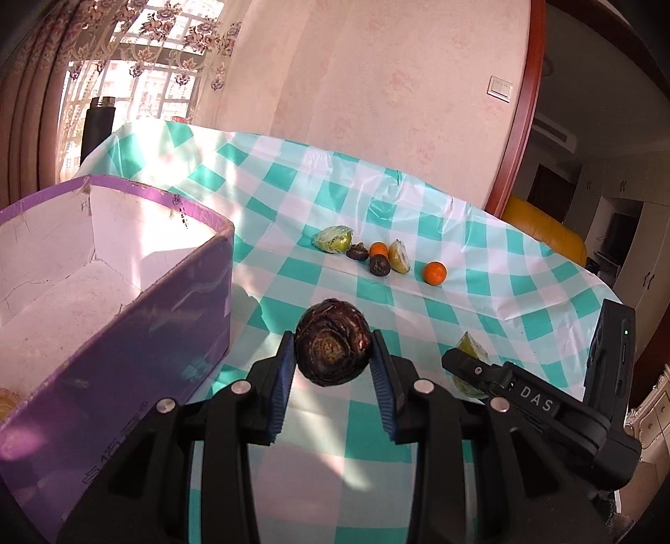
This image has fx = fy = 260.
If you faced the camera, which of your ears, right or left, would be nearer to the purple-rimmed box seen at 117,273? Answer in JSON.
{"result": "right"}

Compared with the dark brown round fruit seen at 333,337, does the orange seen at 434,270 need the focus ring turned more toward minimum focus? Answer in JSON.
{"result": "no"}

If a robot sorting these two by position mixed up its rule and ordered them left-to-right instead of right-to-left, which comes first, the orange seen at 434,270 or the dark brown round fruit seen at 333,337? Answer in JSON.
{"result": "the dark brown round fruit"}

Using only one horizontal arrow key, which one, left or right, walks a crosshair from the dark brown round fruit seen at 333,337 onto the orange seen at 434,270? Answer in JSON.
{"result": "right"}

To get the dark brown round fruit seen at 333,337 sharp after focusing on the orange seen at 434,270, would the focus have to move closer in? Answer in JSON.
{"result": "yes"}

